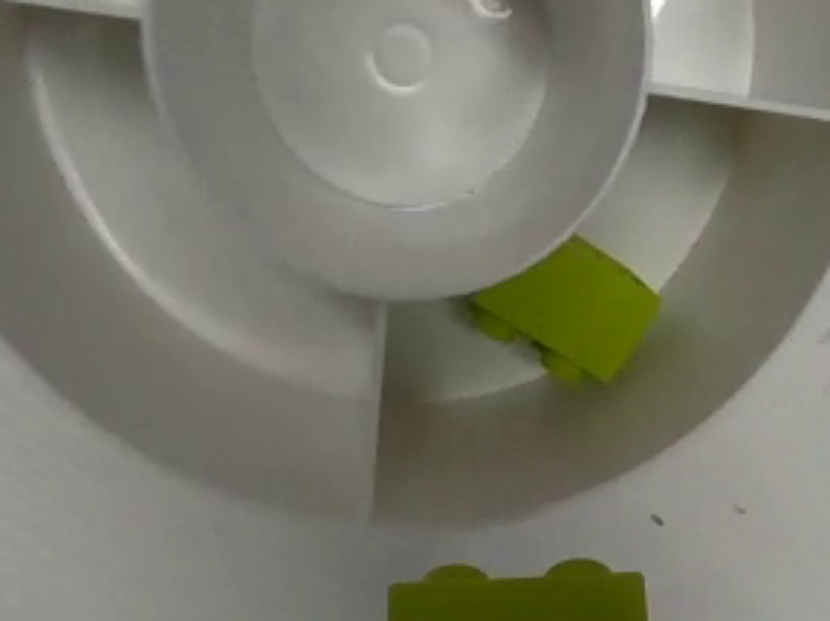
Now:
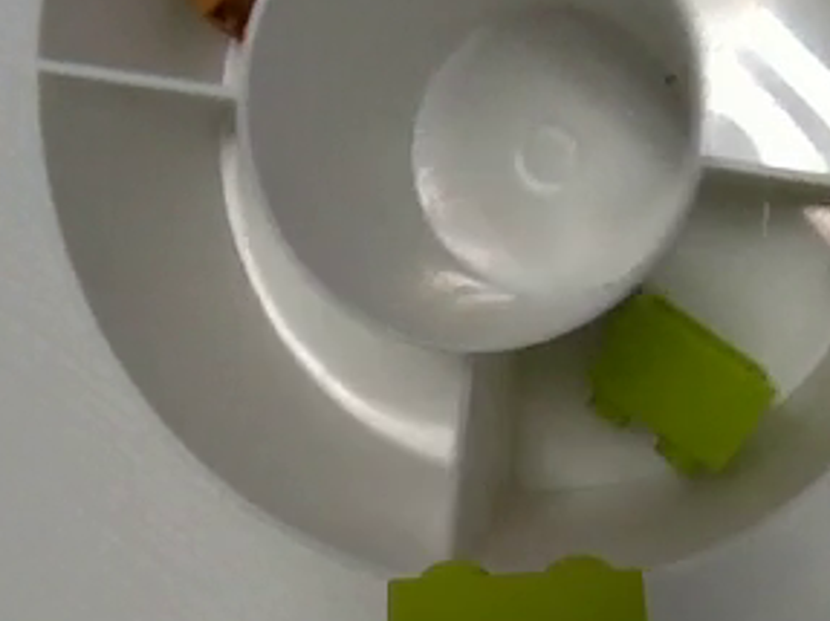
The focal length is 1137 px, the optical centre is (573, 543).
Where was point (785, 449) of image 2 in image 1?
[670, 363]
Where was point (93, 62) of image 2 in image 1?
out of view
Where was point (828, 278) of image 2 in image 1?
[689, 181]
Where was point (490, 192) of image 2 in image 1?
[338, 93]
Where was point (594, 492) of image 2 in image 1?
[466, 404]
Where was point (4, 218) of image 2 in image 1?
out of view
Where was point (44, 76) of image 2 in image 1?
out of view
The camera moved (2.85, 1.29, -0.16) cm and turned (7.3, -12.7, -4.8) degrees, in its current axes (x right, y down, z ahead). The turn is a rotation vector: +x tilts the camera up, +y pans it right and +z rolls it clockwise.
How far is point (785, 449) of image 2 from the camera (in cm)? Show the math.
In image 1: (670, 363)
Lens distortion: small
Corrected for the turn = (670, 363) rotated by (-7.3, 12.7, 4.8) degrees = (940, 525)
Disparity in x = 940 - 785 = 155 px
Pixels from centre = 940 - 573 = 367 px
Depth = (focal length * move right - pixels from centre * move ahead) / disparity = (1137 * 2.85 - 367 * (-0.16)) / 155 = (3240.45 - (-58.72)) / 155 = 3299.17 / 155 = 21.3 cm
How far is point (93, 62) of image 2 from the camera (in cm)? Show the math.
In image 1: out of view, so can't triangulate
Depth by eye ≈ 18.3 cm
